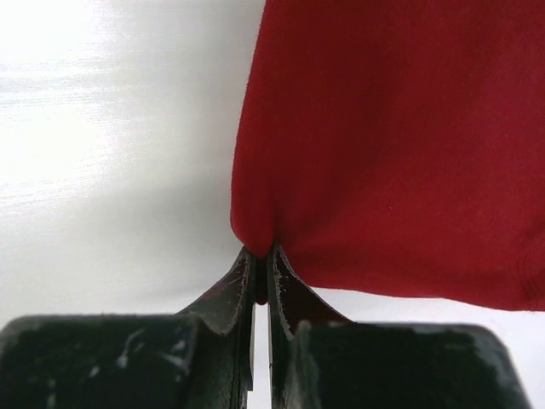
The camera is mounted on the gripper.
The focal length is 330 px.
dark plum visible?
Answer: nope
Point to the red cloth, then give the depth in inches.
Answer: (400, 145), 6 in
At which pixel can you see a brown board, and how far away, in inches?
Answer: I can't find the brown board in this picture.
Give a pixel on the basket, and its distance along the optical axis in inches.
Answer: No basket in view, so I can't say.
